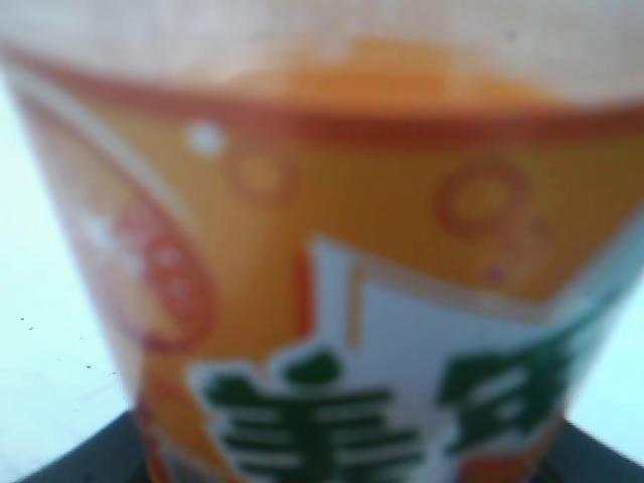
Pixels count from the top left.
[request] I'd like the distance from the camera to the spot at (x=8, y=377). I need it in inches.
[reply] 7.6
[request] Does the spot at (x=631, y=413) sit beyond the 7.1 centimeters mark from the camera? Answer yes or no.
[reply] Yes.
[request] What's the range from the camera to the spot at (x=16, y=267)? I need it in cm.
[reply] 24.1
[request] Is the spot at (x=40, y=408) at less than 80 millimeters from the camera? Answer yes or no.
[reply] No.
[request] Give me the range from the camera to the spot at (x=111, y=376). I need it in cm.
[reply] 18.9
